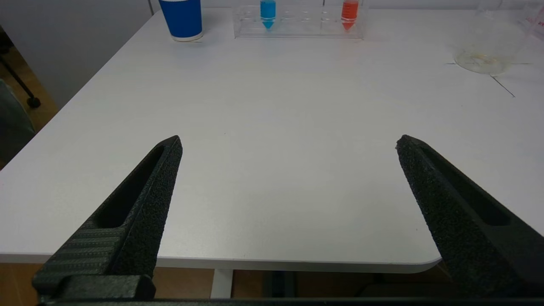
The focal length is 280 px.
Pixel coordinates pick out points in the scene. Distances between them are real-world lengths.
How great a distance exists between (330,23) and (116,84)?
0.40 m

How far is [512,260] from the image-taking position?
0.206ft

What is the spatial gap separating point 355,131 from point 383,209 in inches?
4.18

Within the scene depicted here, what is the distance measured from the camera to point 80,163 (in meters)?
0.29

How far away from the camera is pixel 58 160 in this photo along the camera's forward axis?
293mm

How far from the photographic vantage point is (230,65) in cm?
44.3

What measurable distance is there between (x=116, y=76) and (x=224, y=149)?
0.836 ft

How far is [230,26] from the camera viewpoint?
57.2 centimetres

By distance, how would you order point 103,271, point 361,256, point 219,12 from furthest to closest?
point 219,12
point 361,256
point 103,271

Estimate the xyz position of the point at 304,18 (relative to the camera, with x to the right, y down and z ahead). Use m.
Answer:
(0.073, -0.275, 0.568)

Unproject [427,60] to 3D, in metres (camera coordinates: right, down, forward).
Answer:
(0.263, -0.151, 0.452)

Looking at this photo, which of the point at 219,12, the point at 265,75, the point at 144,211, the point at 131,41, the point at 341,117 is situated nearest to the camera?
the point at 144,211

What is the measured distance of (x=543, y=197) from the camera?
25.1 cm

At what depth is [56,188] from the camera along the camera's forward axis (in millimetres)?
267

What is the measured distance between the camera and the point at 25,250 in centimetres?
22.1

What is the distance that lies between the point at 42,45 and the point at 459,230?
1.03m

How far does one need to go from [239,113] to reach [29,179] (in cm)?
23.1

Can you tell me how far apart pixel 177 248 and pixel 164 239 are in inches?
0.58

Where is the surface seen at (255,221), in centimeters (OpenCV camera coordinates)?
(-1.2, 6.1, 23.8)

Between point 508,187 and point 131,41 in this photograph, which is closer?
point 508,187

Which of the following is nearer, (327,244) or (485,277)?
(485,277)

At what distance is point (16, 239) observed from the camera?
229 mm
